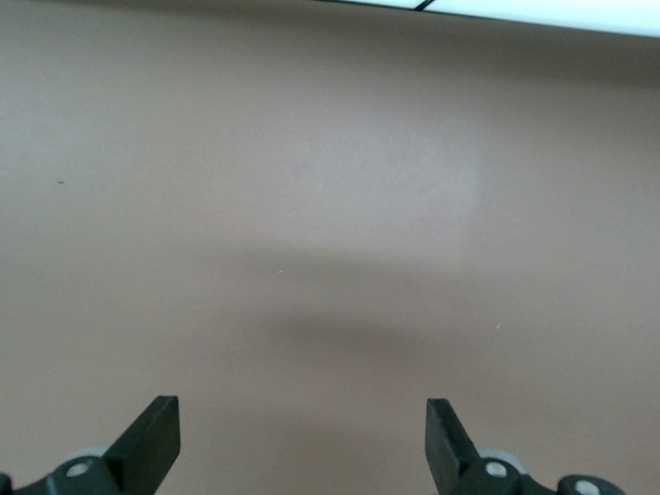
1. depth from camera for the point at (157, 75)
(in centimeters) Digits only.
52.0
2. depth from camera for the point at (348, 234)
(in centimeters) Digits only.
51.3
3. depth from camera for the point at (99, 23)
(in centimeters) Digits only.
52.2
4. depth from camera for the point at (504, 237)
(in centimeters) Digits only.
49.6
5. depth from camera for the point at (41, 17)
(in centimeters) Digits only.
52.9
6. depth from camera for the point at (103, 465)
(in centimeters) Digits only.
10.7
